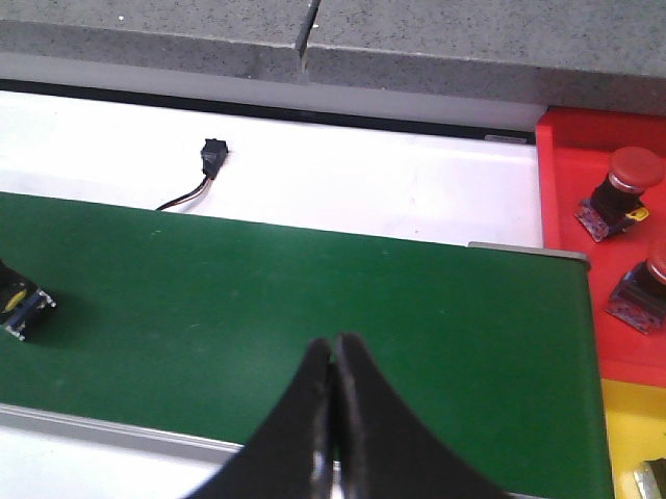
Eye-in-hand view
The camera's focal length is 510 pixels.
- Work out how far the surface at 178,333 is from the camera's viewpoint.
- 31.8 centimeters
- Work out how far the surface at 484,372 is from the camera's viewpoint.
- 29.9 centimeters
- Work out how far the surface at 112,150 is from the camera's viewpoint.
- 50.5 centimeters
